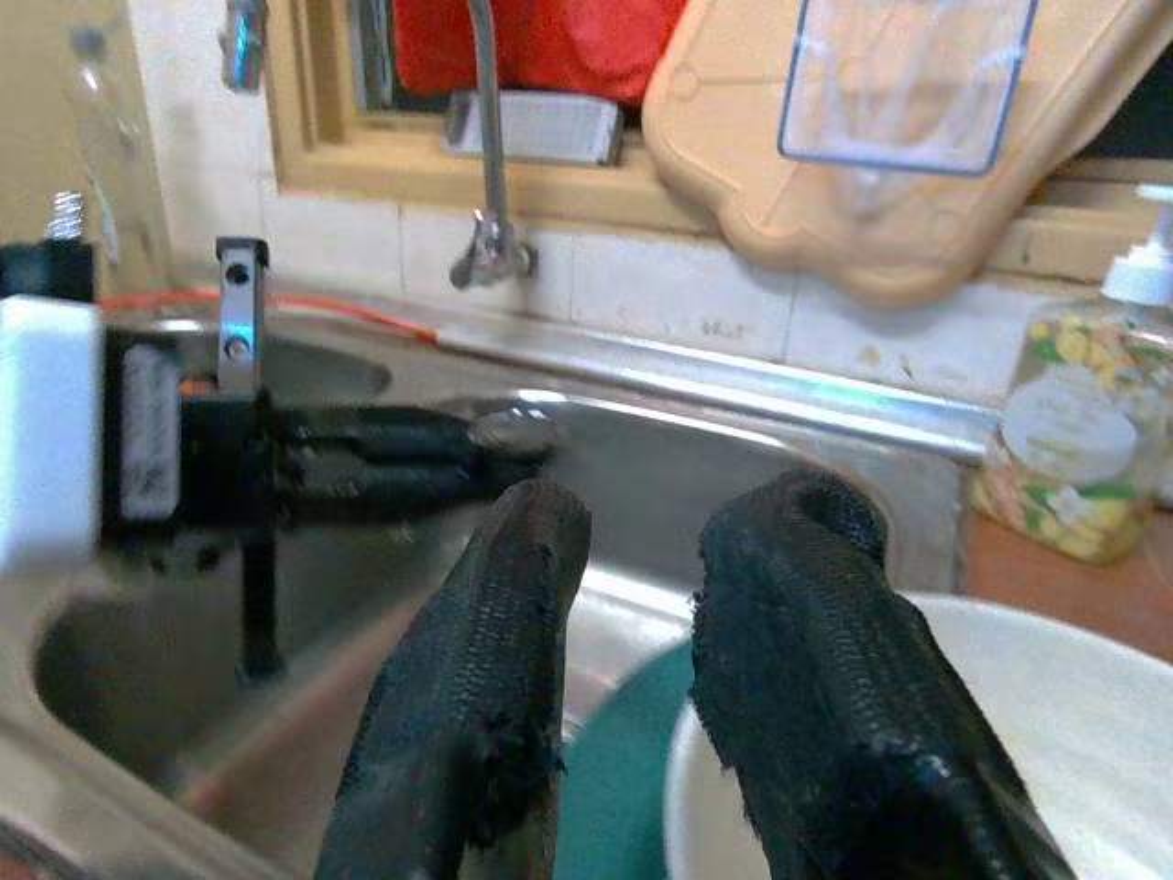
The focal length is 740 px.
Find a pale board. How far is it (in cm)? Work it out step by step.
Position in the image: (917, 138)
Endpoints: (790, 69), (1014, 90)
Apparent size = √((1014 - 790)² + (90 - 69)²) = 225 px
True size ≈ 12.3 cm
Distance from the camera = focal length × true size / apparent size = 740 × 12.3 / 225 = 40.5 cm
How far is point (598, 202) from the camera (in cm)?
59.7
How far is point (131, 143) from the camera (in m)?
0.797
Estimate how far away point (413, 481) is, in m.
0.225
